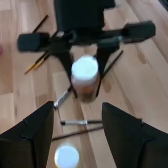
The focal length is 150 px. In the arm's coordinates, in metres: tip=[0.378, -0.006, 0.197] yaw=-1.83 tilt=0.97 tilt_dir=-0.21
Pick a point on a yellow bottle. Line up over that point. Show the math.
Yellow bottle: at (66, 156)
Spot straight below the gripper: (78, 159)
Offset right in the image ≈ -0.015 m
Offset up in the image ≈ -0.014 m
Image right, in the arm's axes = (cos(yaw), sin(yaw)) = (cos(-1.83), sin(-1.83)) = (-0.256, -0.967)
Image up, in the arm's axes = (-sin(yaw), cos(yaw)) = (0.967, -0.256)
Move = offset right · image right + offset up · image up = -0.015 · (-0.256, -0.967) + (-0.014) · (0.967, -0.256) = (-0.010, 0.018) m
New position = tip + move = (0.378, -0.006) + (-0.010, 0.018) = (0.368, 0.012) m
Length of the move = √((-0.010)² + 0.018²) = 0.021 m
Lined up before the move (within 0.02 m)? 0.021 ≥ 0.02, so no
